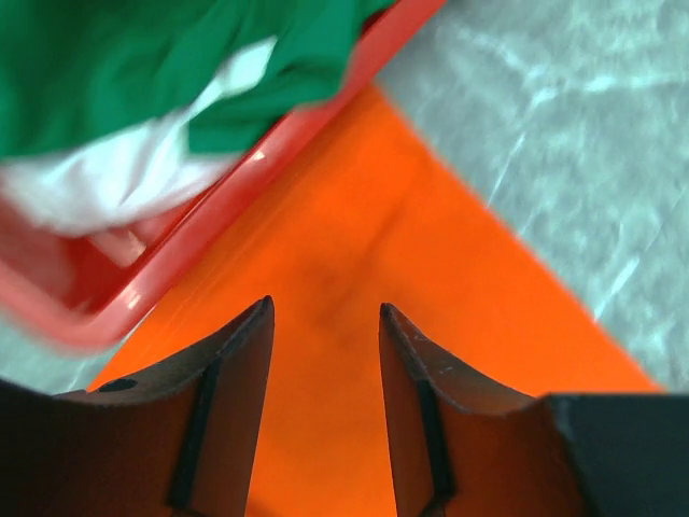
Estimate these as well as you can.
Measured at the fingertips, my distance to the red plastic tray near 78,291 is 10.5 cm.
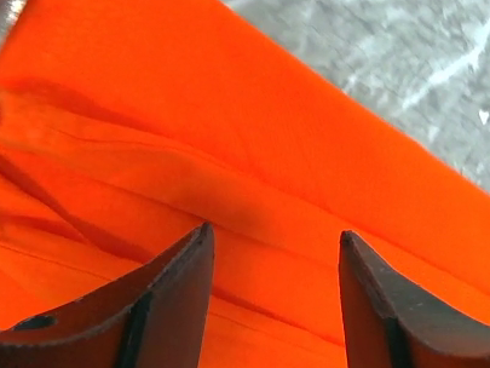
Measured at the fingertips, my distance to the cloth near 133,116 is 10.0 cm.
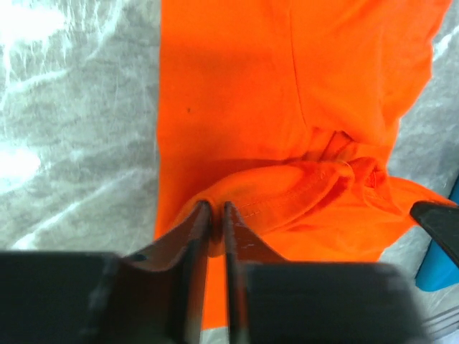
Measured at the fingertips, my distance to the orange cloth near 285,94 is 9.8 cm.
